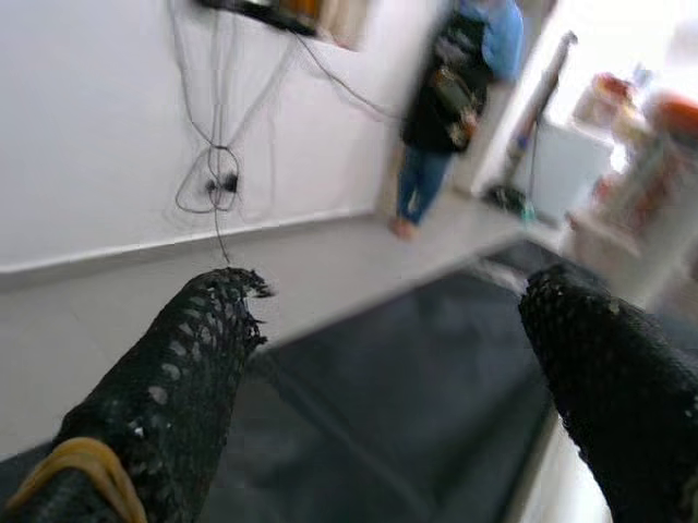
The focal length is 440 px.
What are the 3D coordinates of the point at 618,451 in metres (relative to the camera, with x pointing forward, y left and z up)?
(0.068, -0.042, -0.031)

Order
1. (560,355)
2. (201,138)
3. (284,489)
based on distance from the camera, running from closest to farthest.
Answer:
(560,355)
(284,489)
(201,138)

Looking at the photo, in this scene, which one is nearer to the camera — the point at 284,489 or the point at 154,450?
the point at 154,450

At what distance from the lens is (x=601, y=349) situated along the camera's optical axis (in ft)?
0.24

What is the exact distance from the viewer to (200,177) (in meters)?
1.34

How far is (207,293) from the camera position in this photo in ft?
0.27

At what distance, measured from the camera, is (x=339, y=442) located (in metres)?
0.23

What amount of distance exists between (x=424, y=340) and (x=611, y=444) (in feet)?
0.88

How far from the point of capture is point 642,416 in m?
0.06

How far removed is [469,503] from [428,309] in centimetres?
17.4

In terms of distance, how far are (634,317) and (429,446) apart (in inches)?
7.79

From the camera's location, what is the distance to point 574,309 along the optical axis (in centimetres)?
8.1

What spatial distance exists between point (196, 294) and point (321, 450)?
0.552 ft

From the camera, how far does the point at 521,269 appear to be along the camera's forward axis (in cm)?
52.1

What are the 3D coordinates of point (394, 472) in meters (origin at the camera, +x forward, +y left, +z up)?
(0.223, -0.023, -0.112)

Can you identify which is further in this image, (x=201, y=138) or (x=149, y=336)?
(x=201, y=138)

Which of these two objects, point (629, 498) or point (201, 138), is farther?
point (201, 138)

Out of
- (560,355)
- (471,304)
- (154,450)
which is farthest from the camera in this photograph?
(471,304)

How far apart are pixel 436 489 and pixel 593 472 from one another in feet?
0.55

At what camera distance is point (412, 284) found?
0.41m

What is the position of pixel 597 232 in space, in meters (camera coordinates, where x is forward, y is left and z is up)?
(0.877, -0.499, 0.044)

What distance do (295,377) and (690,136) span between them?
92.3 cm

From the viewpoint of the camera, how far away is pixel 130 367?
0.06 meters
